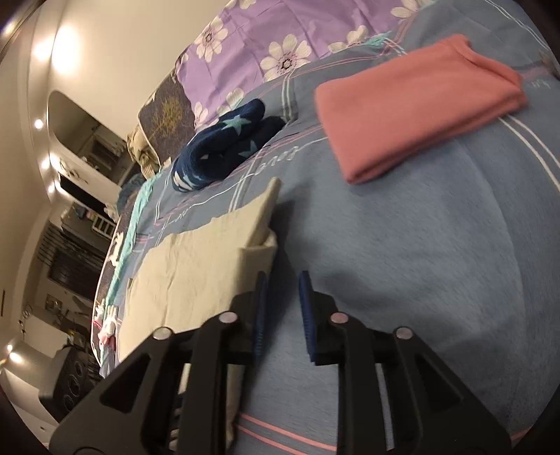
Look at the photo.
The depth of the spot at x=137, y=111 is 125.2 cm.
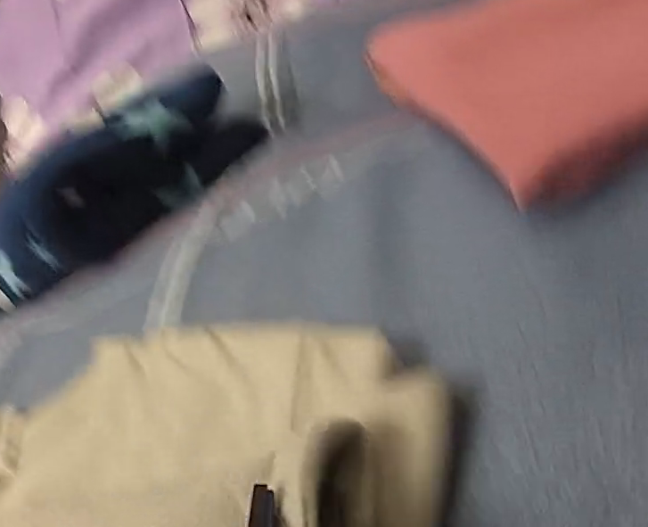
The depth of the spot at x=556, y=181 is 15.6 cm.
